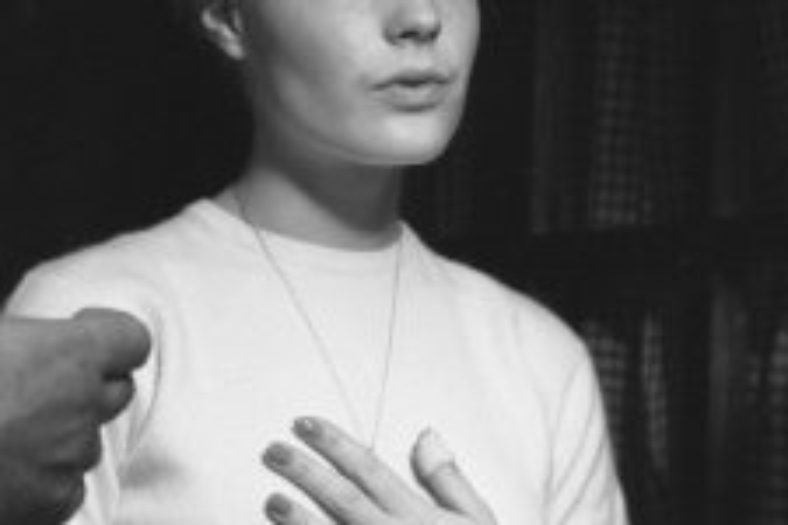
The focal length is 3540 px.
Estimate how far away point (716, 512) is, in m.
1.875
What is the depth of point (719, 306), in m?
1.896
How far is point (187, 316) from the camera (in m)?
1.775
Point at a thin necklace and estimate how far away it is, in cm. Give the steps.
Pixel: (320, 334)
Edge pixels: (236, 187), (383, 421)
Apparent size = √((383 − 236)² + (421 − 187)²) = 276 px
Actual size ≈ 14.0 cm
Depth = focal length × actual size ÷ apparent size = 3540 × 14.0 ÷ 276 = 179.6 cm
